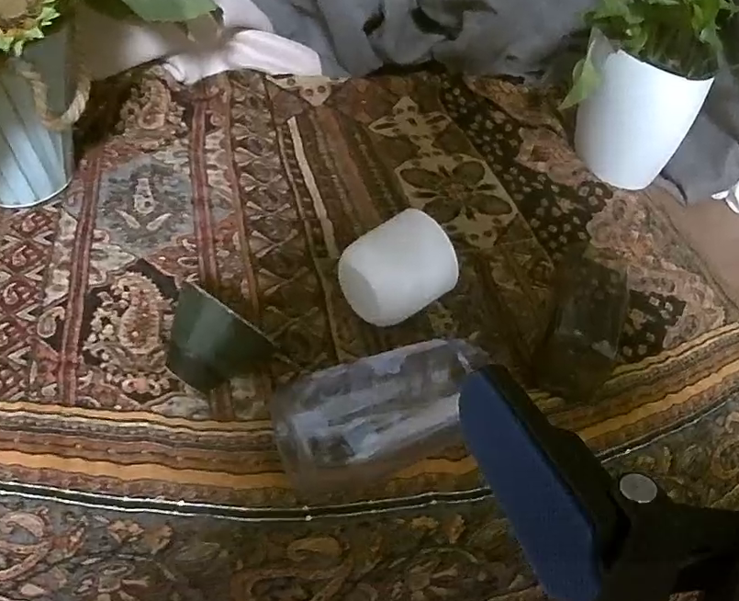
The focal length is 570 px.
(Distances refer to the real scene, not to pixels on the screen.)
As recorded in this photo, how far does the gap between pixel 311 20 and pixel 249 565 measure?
1.750 feet

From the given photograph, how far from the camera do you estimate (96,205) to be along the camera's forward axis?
1.473 ft

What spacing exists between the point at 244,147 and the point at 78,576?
0.41 m

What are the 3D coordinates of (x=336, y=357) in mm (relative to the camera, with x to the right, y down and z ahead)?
(-22, 39, 391)

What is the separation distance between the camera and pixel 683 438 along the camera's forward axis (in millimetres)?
377

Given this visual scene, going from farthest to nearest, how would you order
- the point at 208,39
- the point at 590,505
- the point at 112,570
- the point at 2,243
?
the point at 208,39 → the point at 2,243 → the point at 112,570 → the point at 590,505

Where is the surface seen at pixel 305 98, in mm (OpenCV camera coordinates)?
(-64, -213, 568)

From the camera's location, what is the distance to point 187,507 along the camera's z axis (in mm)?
304

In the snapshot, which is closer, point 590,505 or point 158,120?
point 590,505

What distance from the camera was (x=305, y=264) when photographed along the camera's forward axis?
441 millimetres

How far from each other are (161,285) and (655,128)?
480 mm

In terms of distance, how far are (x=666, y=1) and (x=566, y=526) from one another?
0.46 m

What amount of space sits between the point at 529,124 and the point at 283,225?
0.33 metres

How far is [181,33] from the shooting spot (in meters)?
0.50

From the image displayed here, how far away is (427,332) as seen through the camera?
0.41 meters

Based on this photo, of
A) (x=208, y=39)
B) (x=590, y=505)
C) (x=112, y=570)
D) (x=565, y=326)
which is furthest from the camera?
(x=208, y=39)

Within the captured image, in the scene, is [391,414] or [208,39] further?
[208,39]

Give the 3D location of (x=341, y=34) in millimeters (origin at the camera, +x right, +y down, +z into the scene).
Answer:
(-19, -268, 530)

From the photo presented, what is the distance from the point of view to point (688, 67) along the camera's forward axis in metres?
0.46

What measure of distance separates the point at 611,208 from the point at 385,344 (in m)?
0.29

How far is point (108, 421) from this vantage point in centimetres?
32.8

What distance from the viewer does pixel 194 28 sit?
18.30 inches
